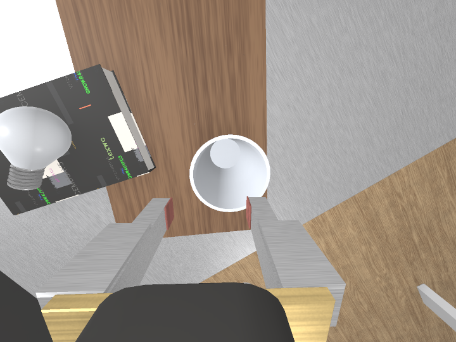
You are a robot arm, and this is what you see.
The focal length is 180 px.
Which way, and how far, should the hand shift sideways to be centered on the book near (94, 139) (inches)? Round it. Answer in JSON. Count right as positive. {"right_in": -6}
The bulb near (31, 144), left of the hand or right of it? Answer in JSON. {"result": "left"}
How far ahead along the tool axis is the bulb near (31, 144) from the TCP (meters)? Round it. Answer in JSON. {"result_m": 0.04}
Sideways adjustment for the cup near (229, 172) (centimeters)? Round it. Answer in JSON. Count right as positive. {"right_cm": 2}
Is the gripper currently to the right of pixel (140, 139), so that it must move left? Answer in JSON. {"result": true}
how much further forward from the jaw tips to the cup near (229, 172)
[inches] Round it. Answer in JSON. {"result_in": 4}
